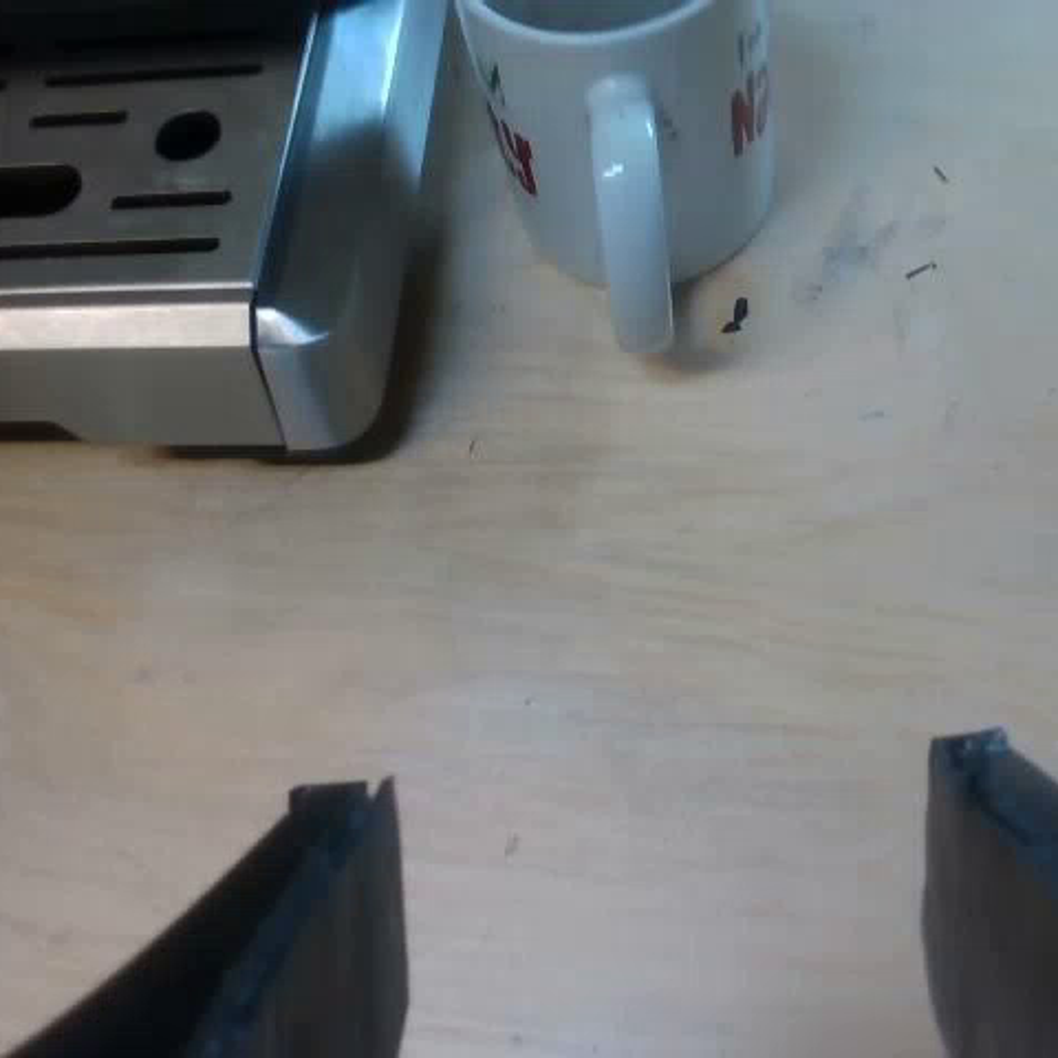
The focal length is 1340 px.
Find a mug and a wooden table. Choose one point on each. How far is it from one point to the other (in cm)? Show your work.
Mug: at (622, 133), depth ≈ 33.1 cm
Wooden table: at (787, 576), depth ≈ 36.3 cm
Offset in the image plane ≈ 11.8 cm
Depth offset = 36.3 - 33.1 = 3.2 cm
Distance = √(offset in the image plane² + depth offset²) = √(11.8² + 3.2²) = 12.2 cm
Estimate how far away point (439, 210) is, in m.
0.43
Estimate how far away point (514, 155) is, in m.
0.38
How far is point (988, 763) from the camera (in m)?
0.12
